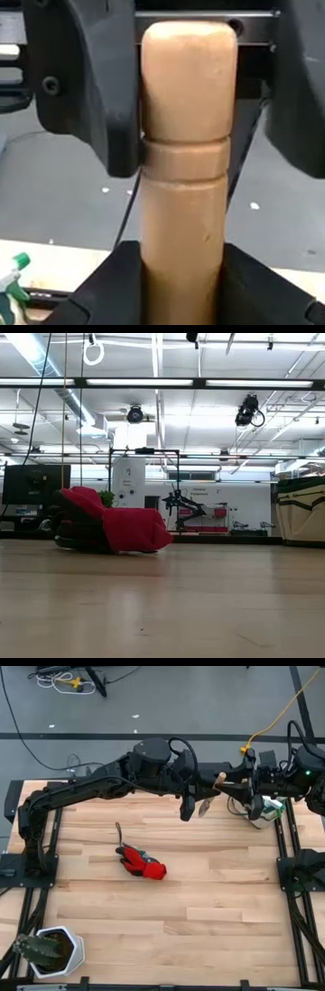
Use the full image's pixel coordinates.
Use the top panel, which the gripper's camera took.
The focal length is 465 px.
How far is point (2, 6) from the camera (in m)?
0.15
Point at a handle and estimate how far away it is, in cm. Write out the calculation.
Pixel: (185, 198)
Edge pixels: (142, 230), (224, 231)
Apparent size = sqrt((224 - 142)**2 + (231 - 230)**2) = 82 px
True size ~ 1.6 cm
Distance from the camera = focal length * true size / apparent size = 465 * 1.6 / 82 = 9.1 cm
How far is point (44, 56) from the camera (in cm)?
13.5
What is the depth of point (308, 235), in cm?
231.3
